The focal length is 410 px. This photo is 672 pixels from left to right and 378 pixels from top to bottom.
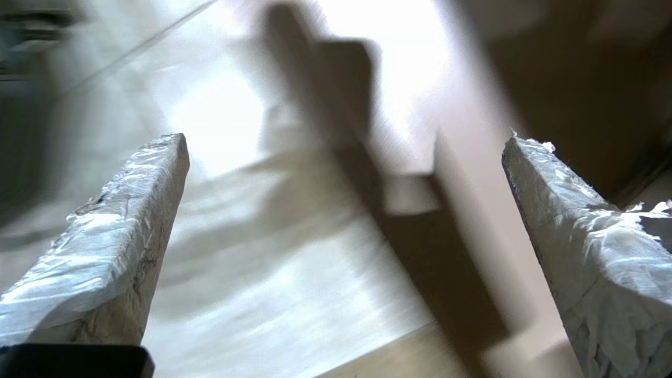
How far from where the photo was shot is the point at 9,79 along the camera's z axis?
349mm

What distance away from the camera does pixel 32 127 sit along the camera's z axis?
383mm

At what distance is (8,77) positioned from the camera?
1.138 feet

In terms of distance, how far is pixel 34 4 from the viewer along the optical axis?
410 millimetres

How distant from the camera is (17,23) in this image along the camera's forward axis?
1.232 feet
